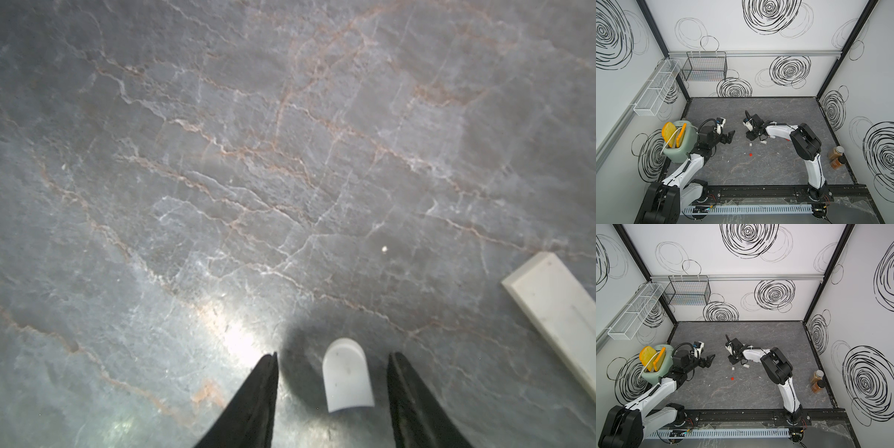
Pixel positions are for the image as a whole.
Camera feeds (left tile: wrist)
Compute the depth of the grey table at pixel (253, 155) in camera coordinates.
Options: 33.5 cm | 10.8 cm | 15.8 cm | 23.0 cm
10.8 cm
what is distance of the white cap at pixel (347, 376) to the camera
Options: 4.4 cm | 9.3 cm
9.3 cm
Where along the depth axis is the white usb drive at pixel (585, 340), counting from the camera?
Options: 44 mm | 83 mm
83 mm
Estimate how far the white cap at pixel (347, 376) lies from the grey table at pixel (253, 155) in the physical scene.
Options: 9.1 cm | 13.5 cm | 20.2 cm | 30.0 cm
9.1 cm
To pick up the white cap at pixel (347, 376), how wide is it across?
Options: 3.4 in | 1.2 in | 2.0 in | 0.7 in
0.7 in
